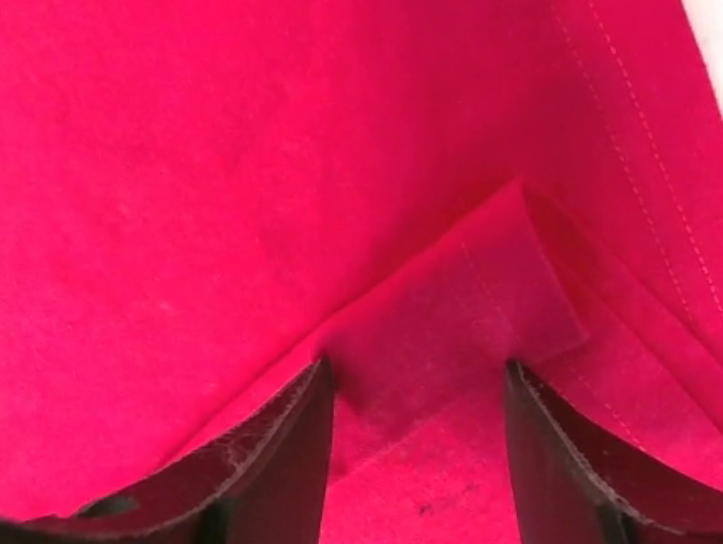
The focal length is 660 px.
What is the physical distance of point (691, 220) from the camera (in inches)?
5.15

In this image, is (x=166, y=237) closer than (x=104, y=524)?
No

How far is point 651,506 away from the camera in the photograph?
0.226 feet

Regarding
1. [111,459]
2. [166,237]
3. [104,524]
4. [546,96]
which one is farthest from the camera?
[111,459]

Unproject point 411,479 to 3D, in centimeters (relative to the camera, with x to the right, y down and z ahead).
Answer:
(1.3, 5.1, 16.1)

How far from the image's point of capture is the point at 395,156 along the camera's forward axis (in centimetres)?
13.9

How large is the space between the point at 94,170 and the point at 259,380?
0.061 meters

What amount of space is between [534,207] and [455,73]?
3.2 centimetres

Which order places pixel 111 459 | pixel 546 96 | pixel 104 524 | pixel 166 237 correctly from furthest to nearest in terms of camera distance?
pixel 111 459 → pixel 166 237 → pixel 546 96 → pixel 104 524

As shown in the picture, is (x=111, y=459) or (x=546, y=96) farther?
(x=111, y=459)

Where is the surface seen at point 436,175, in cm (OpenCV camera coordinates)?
(1.6, -2.0, 13.9)

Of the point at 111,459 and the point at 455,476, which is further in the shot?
the point at 111,459

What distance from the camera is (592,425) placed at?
102 mm

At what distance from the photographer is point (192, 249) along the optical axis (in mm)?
155

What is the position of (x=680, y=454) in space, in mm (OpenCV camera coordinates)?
(75, 43, 147)

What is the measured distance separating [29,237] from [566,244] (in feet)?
0.407

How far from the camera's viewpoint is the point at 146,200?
15.3cm

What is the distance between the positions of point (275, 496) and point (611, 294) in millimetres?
85

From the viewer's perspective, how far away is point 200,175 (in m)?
0.149

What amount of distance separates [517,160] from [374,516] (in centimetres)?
9.6

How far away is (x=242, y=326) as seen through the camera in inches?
6.26

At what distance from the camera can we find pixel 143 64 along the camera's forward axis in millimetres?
143

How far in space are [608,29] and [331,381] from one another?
3.68 inches
